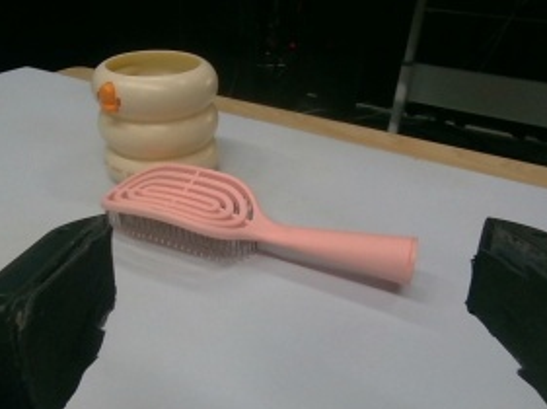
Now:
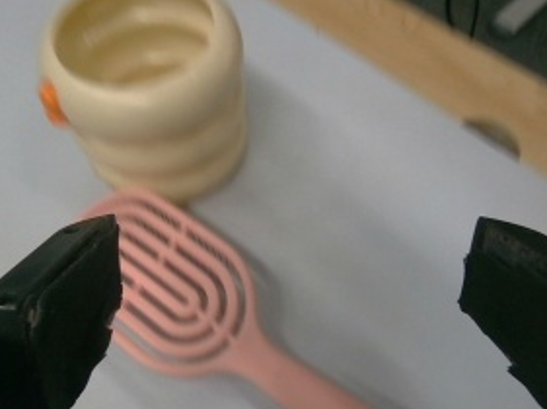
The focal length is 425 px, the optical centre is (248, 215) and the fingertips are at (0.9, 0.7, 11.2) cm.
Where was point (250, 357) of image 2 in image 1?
[263, 228]
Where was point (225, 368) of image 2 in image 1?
[247, 232]
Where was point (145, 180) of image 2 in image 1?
[156, 161]
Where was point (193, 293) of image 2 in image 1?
[214, 200]
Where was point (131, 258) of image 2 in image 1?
[164, 191]
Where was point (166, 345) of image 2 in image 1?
[205, 222]
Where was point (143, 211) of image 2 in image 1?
[164, 170]
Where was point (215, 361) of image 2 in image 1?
[238, 229]
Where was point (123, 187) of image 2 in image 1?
[143, 169]
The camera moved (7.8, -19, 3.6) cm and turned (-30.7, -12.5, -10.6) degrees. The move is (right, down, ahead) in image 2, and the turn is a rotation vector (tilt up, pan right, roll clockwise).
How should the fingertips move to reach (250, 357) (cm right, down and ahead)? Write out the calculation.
In image 1: (263, 228)
Lens distortion: small
With the camera's turn undone = (263, 228) rotated by (30.7, 12.5, 10.6) degrees = (390, -10)
Shift in y = -10 − 357 = -367 px
Pixels from centre = -10 − 215 = -225 px
Depth = (focal length × move down − pixels from centre × move ahead) / shift = (425 × (-19) − (-225) × 3.6) / (-367) = (-8075 − (-810)) / (-367) = -7265 / (-367) = 19.8 cm
Right of the camera = (x − centre x) × depth / focal length = (250 − 248) × 19.8 / 425 = 0.1 cm
Down from the camera = (y − centre y) × depth / focal length = (357 − 215) × 19.8 / 425 = 6.6 cm
From the fingertips = (right, down, depth) − fingertips = (0.1, 6.6, 19.8) − (0.9, 0.7, 11.2) = (-0.8, 5.9, 8.6) cm
Would closing now pinch that exact spot? no
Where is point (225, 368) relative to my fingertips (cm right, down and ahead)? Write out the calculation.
In image 1: (247, 232)
Lens distortion: small
With the camera's turn undone = (247, 232) rotated by (30.7, 12.5, 10.6) degrees = (370, -8)
Shift in y = -8 − 368 = -376 px
Pixels from centre = -8 − 215 = -223 px
Depth = (focal length × move down − pixels from centre × move ahead) / shift = (425 × (-19) − (-223) × 3.6) / (-376) = (-8075 − (-802.8)) / (-376) = -7272.2 / (-376) = 19.3 cm
Right of the camera = (x − centre x) × depth / focal length = (225 − 248) × 19.3 / 425 = -1.0 cm
Down from the camera = (y − centre y) × depth / focal length = (368 − 215) × 19.3 / 425 = 6.9 cm
From the fingertips = (right, down, depth) − fingertips = (-1.0, 6.9, 19.3) − (0.9, 0.7, 11.2) = (-1.9, 6.2, 8.1) cm
Would closing now pinch that exact spot? no
